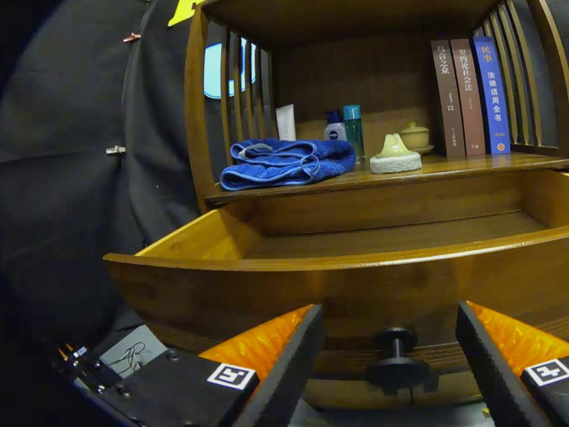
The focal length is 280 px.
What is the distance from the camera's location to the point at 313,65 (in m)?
0.616

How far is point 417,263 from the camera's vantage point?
0.432ft

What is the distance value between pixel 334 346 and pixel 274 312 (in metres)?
0.047

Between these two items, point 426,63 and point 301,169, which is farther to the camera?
point 426,63

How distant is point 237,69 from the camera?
0.479 m

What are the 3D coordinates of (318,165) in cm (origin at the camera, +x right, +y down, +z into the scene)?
(4.3, -7.1, 35.4)

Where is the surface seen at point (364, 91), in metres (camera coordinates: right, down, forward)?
(0.172, -0.340, 0.591)

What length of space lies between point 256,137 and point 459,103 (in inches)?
16.21

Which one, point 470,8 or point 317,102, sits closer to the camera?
point 470,8

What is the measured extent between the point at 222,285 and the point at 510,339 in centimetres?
17.0

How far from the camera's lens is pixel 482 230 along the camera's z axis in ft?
1.035

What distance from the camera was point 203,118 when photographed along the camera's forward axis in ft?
1.302

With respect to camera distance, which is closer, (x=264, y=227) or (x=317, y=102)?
(x=264, y=227)

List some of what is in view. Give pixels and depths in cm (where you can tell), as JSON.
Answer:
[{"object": "countertop", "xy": [452, 168], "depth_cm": 29.8}, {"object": "blue label", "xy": [336, 127], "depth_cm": 58.8}, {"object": "wooden cabinet", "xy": [384, 135]}]

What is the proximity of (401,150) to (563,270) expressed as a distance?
284mm

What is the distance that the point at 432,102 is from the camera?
53.5cm

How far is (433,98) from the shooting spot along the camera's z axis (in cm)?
48.5

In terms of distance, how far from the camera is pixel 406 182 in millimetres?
301
